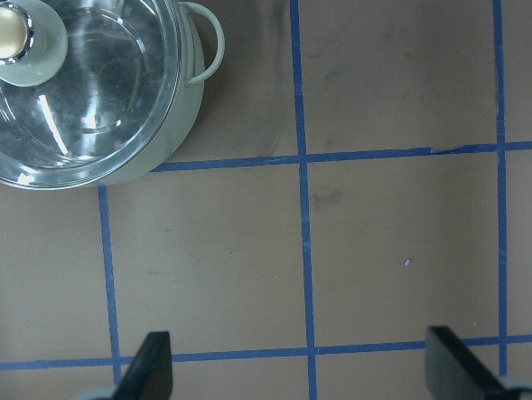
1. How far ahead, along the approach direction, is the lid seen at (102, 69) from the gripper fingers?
9.1 inches.
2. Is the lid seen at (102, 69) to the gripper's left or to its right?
Left.
